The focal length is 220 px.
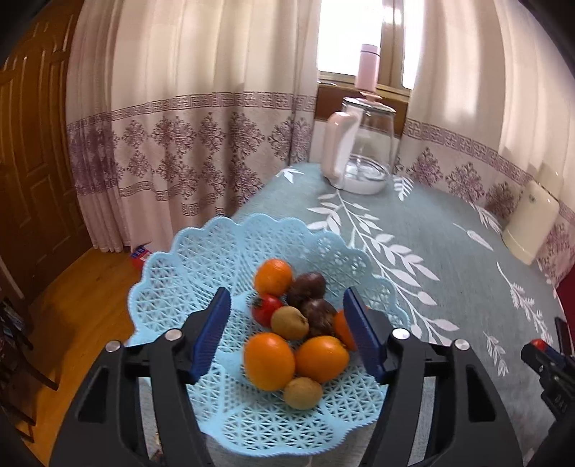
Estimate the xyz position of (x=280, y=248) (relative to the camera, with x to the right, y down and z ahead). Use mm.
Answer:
(-5, 14, 240)

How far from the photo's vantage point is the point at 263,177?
686 mm

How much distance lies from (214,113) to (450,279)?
2.373 feet

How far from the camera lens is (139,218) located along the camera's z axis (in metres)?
1.025

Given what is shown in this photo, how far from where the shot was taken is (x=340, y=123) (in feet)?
1.114

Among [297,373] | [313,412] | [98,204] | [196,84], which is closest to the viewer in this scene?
[313,412]

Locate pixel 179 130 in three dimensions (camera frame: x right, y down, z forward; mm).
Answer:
(-356, -350, 621)

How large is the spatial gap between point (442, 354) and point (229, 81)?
743mm

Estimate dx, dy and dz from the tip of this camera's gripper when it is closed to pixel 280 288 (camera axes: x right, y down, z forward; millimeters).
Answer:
(-4, 13, 65)

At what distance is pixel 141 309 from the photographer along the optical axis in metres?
0.125

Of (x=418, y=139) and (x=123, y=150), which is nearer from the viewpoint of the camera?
(x=418, y=139)

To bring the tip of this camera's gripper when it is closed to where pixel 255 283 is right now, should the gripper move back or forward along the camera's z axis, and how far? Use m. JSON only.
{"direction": "forward", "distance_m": 0.071}

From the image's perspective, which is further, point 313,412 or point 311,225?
point 311,225

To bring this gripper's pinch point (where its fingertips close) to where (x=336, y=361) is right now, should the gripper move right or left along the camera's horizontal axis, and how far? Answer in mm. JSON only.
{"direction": "right", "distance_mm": 37}

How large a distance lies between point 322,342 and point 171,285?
0.131 meters

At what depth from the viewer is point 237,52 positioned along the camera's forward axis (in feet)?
1.597

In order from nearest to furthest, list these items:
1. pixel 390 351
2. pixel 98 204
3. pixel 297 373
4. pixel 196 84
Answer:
1. pixel 390 351
2. pixel 297 373
3. pixel 196 84
4. pixel 98 204

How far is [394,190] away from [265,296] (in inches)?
16.52

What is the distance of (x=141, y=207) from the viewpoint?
993 mm

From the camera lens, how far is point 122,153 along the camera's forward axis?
2.640 ft

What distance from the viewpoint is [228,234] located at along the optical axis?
0.223 m

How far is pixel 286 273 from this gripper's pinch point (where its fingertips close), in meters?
0.070

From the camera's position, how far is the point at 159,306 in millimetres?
147

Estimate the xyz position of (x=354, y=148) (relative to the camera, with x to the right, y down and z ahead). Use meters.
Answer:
(0.139, -0.173, 0.404)

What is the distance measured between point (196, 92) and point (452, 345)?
794mm

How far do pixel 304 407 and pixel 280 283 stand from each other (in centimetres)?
11.0
